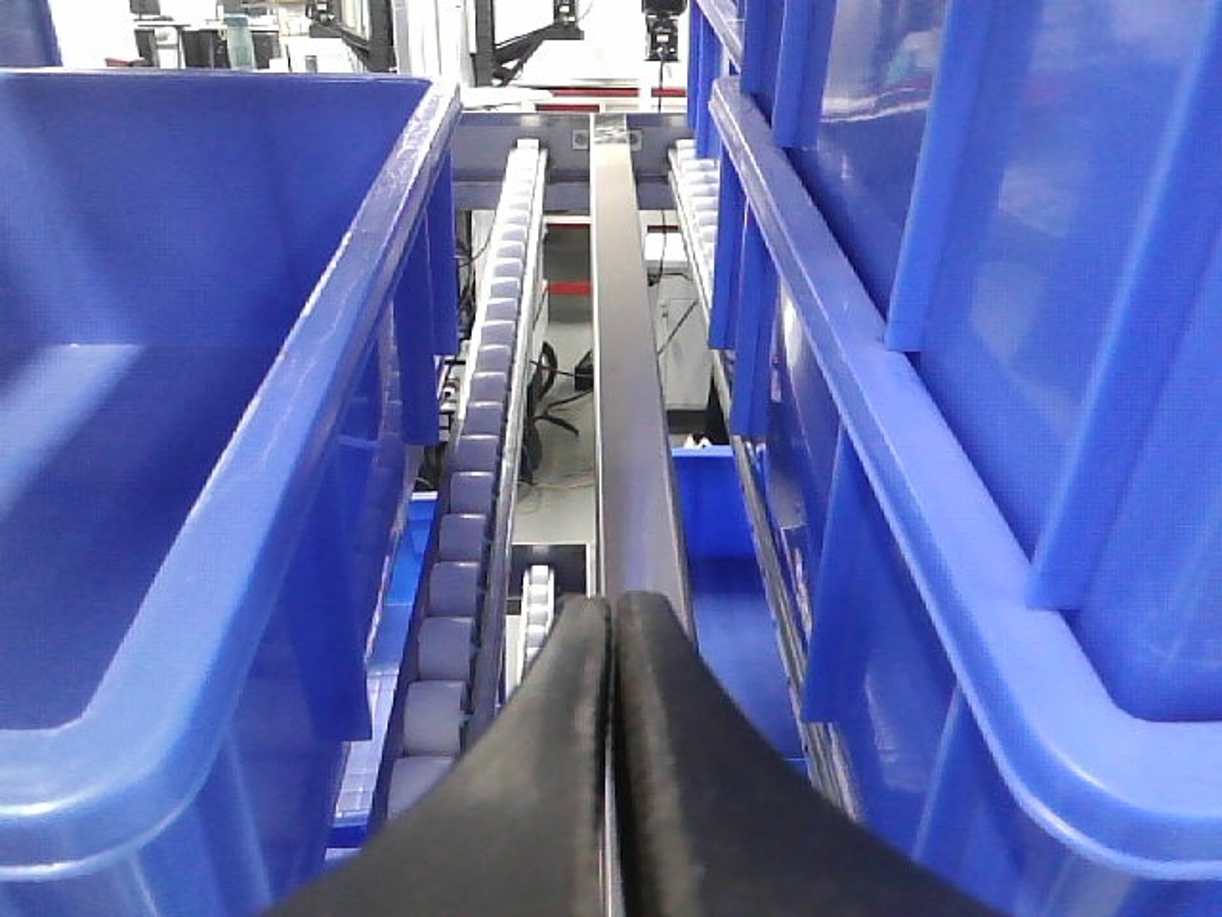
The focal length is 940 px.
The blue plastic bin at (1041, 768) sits 14.9 cm from the camera.
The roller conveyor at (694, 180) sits 92.1 cm from the camera.
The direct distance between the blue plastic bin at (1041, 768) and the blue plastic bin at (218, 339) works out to 56.1 cm.
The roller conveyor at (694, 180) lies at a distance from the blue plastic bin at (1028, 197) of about 75.1 cm.
